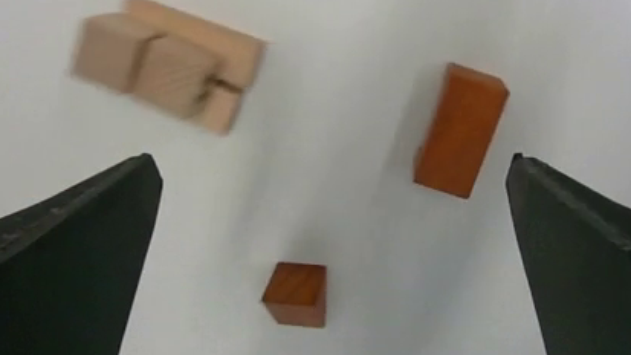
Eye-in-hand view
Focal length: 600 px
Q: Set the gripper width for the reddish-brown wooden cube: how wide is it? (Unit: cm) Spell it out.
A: Three centimetres
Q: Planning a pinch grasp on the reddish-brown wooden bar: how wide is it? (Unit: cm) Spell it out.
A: Three centimetres
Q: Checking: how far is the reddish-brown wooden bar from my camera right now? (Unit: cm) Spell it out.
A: Thirty centimetres
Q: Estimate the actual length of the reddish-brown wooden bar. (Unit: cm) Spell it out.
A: Six centimetres
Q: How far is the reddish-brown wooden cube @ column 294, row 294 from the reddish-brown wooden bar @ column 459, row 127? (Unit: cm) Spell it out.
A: Thirteen centimetres
